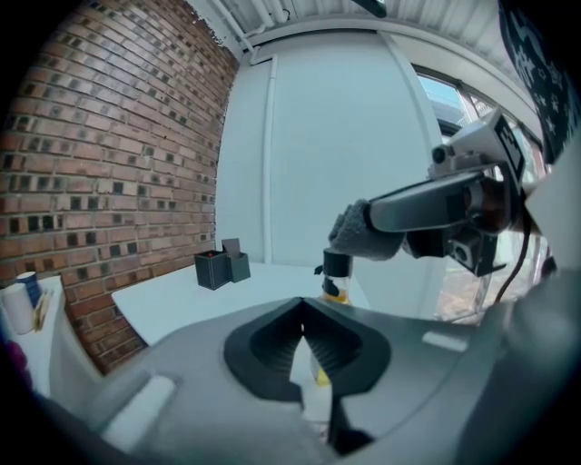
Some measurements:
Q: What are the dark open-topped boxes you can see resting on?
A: the white table
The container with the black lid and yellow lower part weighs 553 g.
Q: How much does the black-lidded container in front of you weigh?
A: 553 g
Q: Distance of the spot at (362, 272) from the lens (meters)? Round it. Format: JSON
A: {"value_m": 0.61}
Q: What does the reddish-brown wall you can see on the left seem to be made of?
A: brick
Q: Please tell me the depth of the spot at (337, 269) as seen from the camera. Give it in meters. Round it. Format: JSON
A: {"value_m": 0.13}
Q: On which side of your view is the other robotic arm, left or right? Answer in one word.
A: Right
